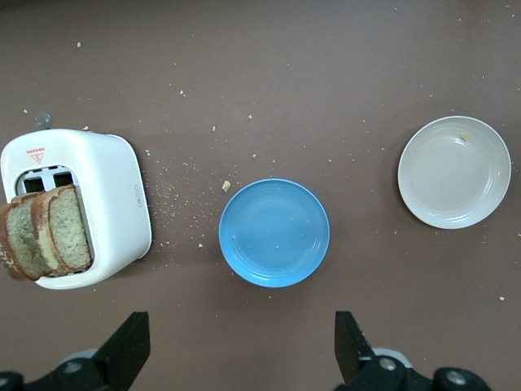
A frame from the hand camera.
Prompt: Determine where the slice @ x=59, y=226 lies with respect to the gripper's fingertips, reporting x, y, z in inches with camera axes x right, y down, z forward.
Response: (-9.7, -1.1, 8.9)

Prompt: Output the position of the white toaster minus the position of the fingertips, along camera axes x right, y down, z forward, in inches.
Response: (-11.3, -4.5, 10.0)

